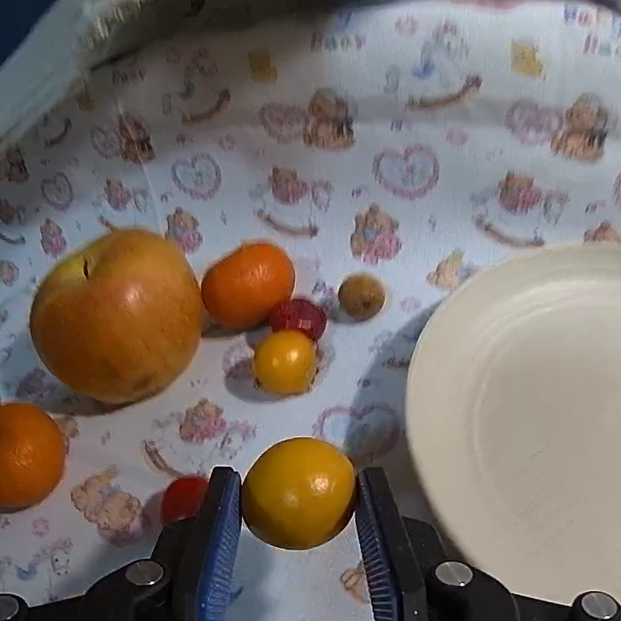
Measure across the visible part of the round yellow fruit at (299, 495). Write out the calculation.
Actual size ≈ 2.8 cm
Edges: (299, 437), (299, 550)
Size in pixels = 550 - 437 = 113 px
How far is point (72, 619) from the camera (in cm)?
6.9
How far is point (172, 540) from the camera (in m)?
0.09
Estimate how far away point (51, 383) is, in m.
0.28
